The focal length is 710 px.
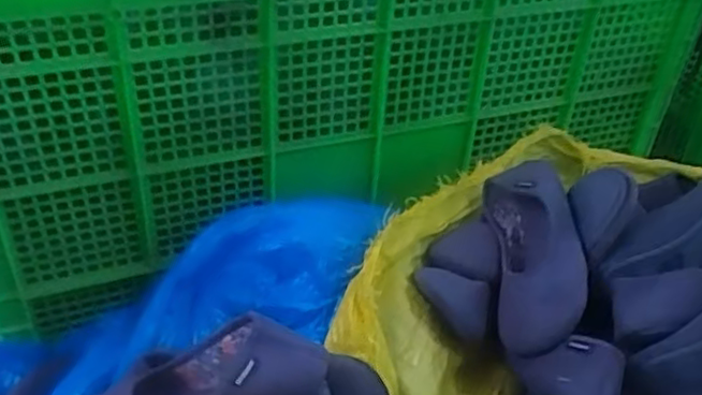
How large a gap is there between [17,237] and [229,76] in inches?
12.15

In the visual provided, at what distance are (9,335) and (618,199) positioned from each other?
75.0cm

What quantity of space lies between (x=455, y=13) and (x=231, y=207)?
1.210 feet

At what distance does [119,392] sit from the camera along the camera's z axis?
2.117 ft

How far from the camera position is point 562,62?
0.99 meters

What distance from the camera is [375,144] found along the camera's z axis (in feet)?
3.05

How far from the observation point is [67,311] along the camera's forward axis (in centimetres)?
91.3

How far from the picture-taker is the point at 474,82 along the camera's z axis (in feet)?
3.13

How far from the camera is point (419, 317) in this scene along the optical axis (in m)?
0.76

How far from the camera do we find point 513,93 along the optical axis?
985 millimetres

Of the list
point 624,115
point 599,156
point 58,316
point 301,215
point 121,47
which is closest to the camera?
point 121,47

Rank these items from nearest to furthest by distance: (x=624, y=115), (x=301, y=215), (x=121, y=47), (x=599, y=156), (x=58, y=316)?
(x=121, y=47), (x=301, y=215), (x=58, y=316), (x=599, y=156), (x=624, y=115)

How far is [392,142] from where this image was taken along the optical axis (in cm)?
96.4

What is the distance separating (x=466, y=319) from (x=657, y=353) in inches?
7.48

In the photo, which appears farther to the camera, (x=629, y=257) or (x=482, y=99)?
(x=482, y=99)

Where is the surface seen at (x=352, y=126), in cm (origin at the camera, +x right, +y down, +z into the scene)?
(0.2, -9.0, 89.4)

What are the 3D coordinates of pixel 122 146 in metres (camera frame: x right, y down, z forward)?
(-0.257, -0.057, 0.802)

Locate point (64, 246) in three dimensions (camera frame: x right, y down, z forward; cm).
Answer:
(-34.4, 5.9, 85.7)

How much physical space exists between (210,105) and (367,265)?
0.26 metres

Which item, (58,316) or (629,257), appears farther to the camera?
(58,316)

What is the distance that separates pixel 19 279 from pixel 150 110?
0.897ft

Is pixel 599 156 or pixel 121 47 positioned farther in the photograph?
pixel 599 156

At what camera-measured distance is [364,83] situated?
2.874 ft
